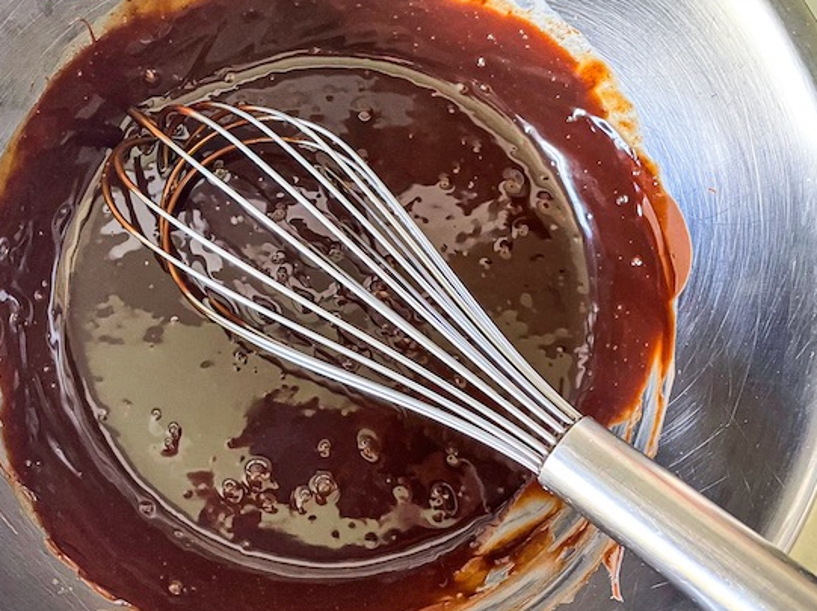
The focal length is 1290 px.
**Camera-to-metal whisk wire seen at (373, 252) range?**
~34.4 centimetres

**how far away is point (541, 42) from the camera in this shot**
~33.6 centimetres

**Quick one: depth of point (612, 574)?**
~31.6 centimetres

